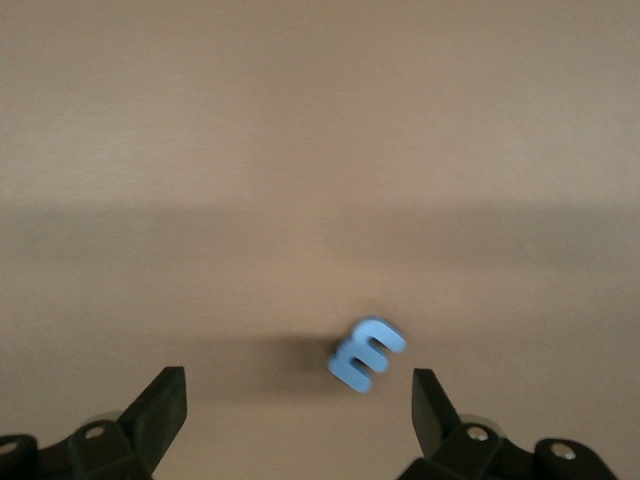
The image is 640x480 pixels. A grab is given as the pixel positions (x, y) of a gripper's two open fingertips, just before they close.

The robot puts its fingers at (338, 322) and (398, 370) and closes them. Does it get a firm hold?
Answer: Yes

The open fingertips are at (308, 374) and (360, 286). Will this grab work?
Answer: No

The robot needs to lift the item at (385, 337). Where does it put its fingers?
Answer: [[330, 322], [400, 377]]

